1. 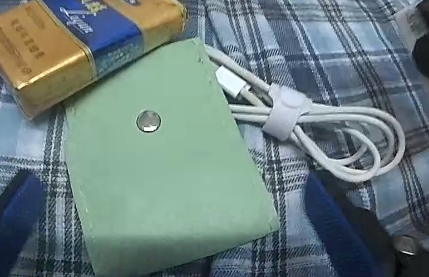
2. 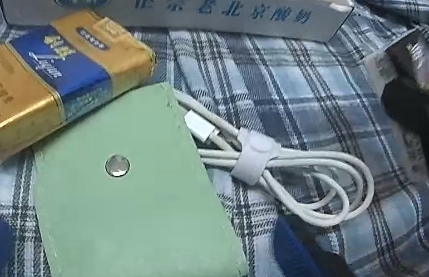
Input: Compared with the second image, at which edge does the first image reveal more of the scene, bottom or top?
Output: bottom
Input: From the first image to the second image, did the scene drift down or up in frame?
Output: down
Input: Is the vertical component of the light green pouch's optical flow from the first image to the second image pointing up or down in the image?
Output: down
